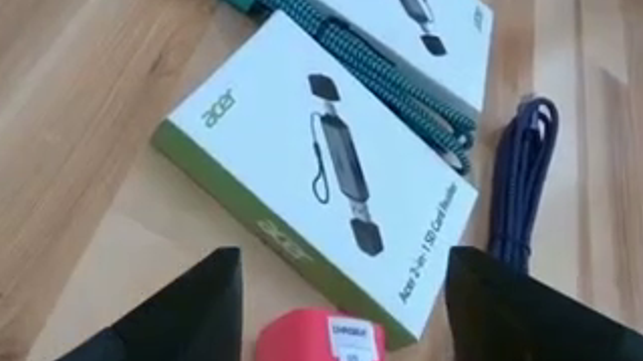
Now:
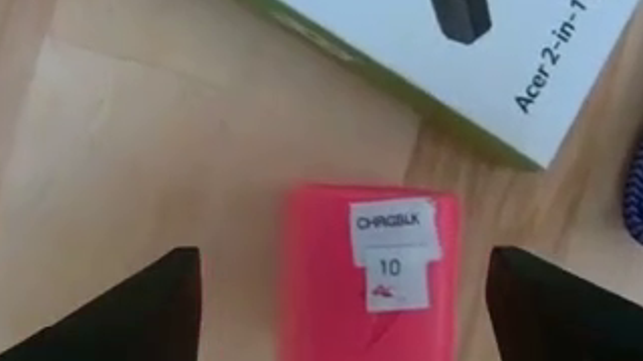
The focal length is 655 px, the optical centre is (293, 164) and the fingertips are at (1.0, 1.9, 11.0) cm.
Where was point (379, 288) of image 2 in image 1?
out of view
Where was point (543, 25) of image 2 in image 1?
[409, 255]
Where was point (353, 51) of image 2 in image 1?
[309, 248]
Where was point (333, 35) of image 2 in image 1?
[298, 237]
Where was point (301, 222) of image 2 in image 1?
[293, 329]
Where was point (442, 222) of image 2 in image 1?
[378, 339]
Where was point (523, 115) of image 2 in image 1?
[403, 304]
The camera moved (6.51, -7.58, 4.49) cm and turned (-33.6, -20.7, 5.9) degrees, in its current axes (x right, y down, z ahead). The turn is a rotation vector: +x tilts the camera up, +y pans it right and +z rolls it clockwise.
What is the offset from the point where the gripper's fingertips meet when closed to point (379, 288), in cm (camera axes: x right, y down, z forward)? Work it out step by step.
Match in image 1: out of view, so can't triangulate
Estimated depth ≈ 12.1 cm
Right of the camera = (x - centre x) · depth / focal length = (379 - 293) · 12.1 / 655 = 1.6 cm
Down from the camera = (y - centre y) · depth / focal length = (288 - 164) · 12.1 / 655 = 2.3 cm
Offset = (right, down, depth) - fingertips = (1.6, 2.3, 12.1) - (1.0, 1.9, 11.0) = (0.6, 0.4, 1.1) cm
Is that point where the fingertips would close? maybe
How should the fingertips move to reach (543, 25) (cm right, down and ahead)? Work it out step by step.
Match in image 1: (409, 255)
Lens distortion: small
Without the rotation = (409, 255) rotated by (33.6, 20.7, -5.9) degrees = (709, -206)
Disparity in y = -206 - 25 = -231 px
Pixels from centre = -206 - 164 = -370 px
Depth = (focal length · move down - pixels from centre · move ahead) / disparity = (655 · (-7.58) - (-370) · 4.49) / (-231) = (-4964.9 - (-1661.3)) / (-231) = -3303.6 / (-231) = 14.3 cm
Right of the camera = (x - centre x) · depth / focal length = (543 - 293) · 14.3 / 655 = 5.5 cm
Down from the camera = (y - centre y) · depth / focal length = (25 - 164) · 14.3 / 655 = -3.0 cm
Offset = (right, down, depth) - fingertips = (5.5, -3.0, 14.3) - (1.0, 1.9, 11.0) = (4.5, -4.9, 3.3) cm
Is that point where the fingertips would close? no
